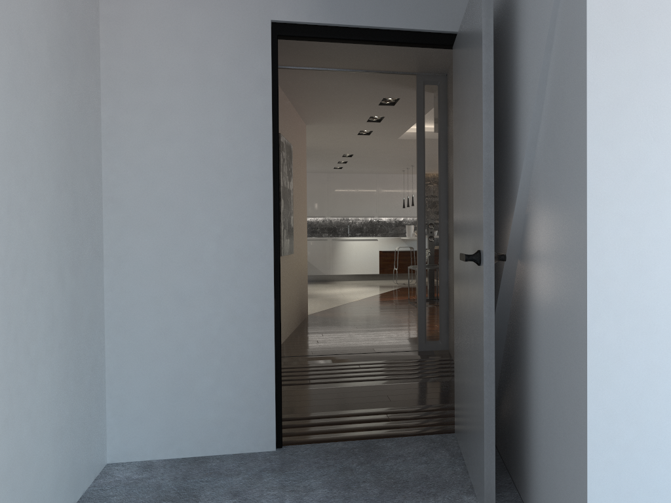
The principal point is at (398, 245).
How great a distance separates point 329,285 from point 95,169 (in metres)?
9.66

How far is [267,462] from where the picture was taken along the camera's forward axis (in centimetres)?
268

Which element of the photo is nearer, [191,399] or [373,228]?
[191,399]

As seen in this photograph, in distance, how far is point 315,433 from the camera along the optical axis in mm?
3065

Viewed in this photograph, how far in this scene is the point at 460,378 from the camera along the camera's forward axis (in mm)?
2793

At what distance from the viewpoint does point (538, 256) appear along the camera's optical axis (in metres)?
1.99

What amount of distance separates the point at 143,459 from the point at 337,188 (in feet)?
36.1

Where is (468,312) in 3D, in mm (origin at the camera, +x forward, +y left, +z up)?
(2501, -300, -288)

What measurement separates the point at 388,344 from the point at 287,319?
1.15 meters

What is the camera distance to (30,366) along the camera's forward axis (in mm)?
1886

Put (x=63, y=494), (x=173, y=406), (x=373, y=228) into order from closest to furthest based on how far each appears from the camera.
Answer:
(x=63, y=494), (x=173, y=406), (x=373, y=228)

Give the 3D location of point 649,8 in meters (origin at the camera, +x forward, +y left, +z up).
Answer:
(1.49, -0.65, 0.62)

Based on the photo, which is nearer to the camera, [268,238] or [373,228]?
[268,238]

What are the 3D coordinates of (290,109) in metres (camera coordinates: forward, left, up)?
(6.26, 1.18, 1.48)

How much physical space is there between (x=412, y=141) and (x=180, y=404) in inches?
267

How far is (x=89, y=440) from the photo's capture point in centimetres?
244

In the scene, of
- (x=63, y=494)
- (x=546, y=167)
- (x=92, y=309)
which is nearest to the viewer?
(x=546, y=167)

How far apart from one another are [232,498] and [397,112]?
17.1 ft

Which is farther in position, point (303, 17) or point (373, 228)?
point (373, 228)

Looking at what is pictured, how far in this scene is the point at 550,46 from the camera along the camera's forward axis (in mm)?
1814

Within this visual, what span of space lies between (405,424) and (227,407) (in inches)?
38.6

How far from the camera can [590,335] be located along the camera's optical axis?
4.94 ft

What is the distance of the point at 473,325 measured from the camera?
235 cm
